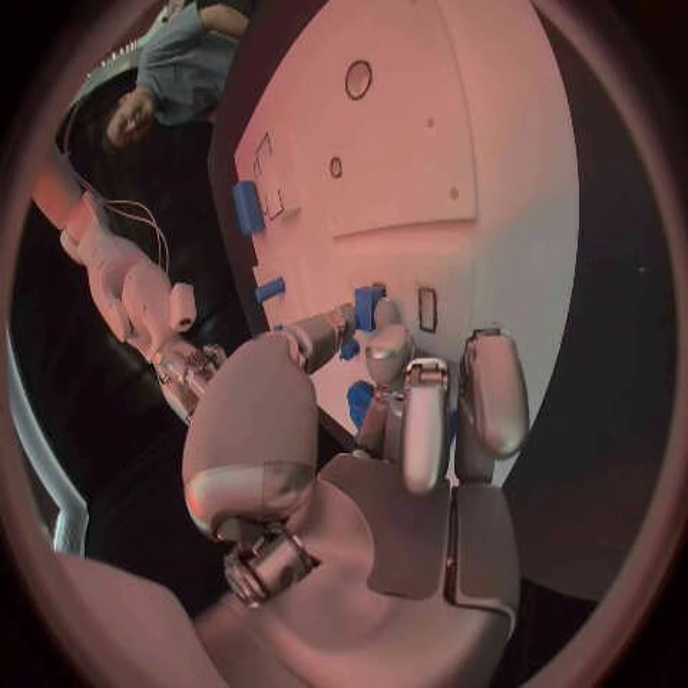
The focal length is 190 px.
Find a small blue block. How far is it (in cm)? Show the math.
Location: (247, 204)
Endpoints: (242, 183), (253, 233)
Size in the image = √((253 - 242)² + (233 - 183)²) = 51 px
Physical size ≈ 5.7 cm
Depth = focal length × physical size / size in the image = 190 × 5.7 / 51 = 21.2 cm
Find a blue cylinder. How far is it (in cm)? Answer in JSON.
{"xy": [273, 287], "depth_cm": 21.9}
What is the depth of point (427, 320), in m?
0.11
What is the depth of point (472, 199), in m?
0.07
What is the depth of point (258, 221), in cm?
22.4
